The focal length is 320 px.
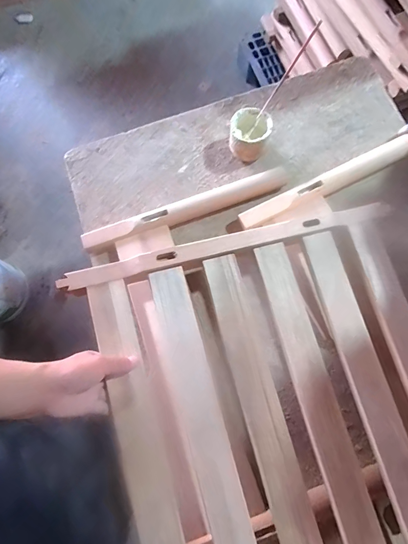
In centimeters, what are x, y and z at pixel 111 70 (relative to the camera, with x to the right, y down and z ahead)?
(-51.0, -111.2, 174.3)

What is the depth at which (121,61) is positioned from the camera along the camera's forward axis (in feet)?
5.738

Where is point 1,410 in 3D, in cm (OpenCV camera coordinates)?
(-23.9, 16.3, 37.3)

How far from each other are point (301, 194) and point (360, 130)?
0.822 feet

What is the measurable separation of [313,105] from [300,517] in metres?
0.850

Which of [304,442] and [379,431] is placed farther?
[304,442]

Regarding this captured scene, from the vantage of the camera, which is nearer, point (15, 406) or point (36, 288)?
point (15, 406)

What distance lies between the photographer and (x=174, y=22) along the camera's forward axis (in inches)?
71.18

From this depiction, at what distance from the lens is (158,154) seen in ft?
2.486

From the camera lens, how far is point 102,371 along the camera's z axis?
17.40 inches

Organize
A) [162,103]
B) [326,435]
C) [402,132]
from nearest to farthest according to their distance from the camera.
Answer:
[326,435] < [402,132] < [162,103]

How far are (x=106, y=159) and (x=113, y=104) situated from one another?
1.089 metres

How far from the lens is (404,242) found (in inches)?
27.59

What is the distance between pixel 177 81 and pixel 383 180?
1.412m

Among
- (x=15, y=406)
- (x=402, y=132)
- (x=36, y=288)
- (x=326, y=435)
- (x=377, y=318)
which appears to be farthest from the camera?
(x=36, y=288)

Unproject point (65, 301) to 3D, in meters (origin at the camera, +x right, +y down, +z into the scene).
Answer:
(-0.618, 0.132, 1.405)

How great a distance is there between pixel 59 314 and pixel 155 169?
3.075ft

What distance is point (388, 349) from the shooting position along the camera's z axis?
1.882 feet

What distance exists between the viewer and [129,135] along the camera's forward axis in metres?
0.780

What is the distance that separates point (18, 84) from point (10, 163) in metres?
0.470

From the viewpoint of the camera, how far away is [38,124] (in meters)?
1.670

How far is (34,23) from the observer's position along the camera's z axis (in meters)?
1.829

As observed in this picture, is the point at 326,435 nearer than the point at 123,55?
Yes
